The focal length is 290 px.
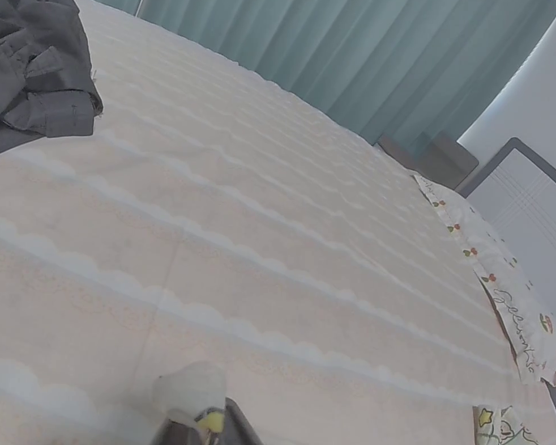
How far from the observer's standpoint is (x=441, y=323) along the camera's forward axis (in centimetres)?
40.4

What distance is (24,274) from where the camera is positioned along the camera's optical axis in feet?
0.397

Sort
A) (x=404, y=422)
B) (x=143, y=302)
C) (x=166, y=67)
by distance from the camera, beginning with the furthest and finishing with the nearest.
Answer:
(x=166, y=67)
(x=404, y=422)
(x=143, y=302)

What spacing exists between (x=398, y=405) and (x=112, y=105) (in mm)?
429

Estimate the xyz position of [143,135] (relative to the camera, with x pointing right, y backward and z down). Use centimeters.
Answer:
(-14.0, -28.8, -9.6)

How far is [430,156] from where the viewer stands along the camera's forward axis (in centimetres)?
151.0

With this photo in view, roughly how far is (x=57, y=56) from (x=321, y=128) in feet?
2.322

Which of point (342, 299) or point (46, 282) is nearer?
point (46, 282)

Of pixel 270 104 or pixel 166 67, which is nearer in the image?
pixel 166 67

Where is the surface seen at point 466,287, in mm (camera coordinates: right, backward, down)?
(430, -619, 135)

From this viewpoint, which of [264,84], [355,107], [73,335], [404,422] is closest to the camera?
[73,335]

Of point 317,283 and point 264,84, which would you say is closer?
point 317,283

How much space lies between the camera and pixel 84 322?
127mm

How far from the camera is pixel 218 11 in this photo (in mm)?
1037

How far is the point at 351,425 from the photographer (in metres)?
0.186

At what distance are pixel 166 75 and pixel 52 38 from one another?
28.5cm

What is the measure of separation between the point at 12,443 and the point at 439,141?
1.810 meters

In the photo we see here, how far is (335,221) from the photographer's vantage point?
0.408 meters

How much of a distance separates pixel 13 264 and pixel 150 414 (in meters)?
0.113

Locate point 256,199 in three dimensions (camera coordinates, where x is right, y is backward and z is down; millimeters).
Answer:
(-23, -324, -25)

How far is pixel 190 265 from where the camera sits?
0.202m

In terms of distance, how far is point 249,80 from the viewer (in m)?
0.810

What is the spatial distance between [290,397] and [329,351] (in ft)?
0.201
